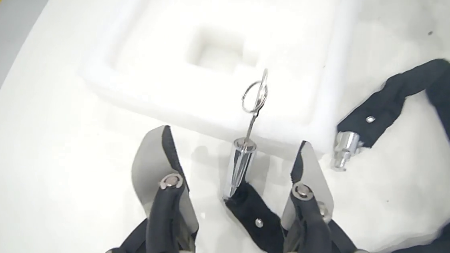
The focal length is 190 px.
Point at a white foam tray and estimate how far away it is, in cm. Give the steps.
Location: (191, 33)
Endpoints: (119, 4), (349, 47)
Apparent size = sqrt((349 - 119)^2 + (47 - 4)^2) = 234 px
Real size ≈ 20.2 cm
Depth = focal length * real size / apparent size = 190 * 20.2 / 234 = 16.4 cm
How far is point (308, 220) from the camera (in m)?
0.076
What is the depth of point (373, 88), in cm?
19.4
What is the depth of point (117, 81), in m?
0.144
